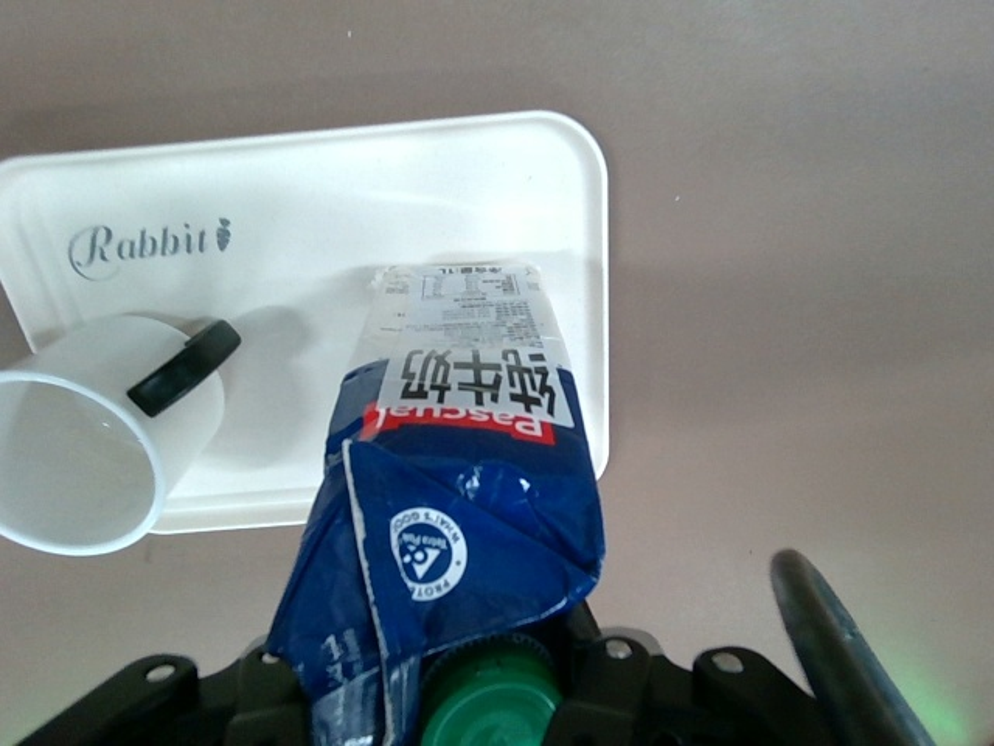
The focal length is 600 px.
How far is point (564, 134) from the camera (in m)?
0.286
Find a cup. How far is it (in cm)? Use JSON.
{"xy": [93, 451], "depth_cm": 31.6}
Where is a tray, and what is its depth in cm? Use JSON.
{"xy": [311, 218], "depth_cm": 29.9}
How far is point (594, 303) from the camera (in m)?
0.320
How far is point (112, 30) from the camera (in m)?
0.267
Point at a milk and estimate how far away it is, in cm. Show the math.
Location: (466, 467)
Endpoints: (325, 477), (603, 558)
Size in pixels = sqrt((603 - 325)^2 + (558 - 477)^2) = 290 px
Actual size ≈ 5.8 cm
Distance from the camera = focal length * actual size / size in pixels = 600 * 5.8 / 290 = 12.0 cm
